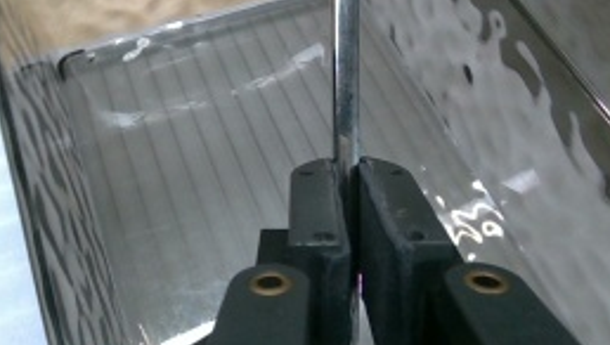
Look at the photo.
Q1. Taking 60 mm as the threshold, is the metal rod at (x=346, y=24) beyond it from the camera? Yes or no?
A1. Yes

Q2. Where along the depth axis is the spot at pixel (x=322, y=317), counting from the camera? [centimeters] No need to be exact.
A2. 8

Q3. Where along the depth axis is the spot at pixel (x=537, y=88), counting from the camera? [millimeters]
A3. 162

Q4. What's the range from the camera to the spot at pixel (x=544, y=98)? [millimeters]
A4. 161

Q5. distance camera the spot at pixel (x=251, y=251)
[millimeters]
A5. 194

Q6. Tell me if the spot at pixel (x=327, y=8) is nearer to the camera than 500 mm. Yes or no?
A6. Yes

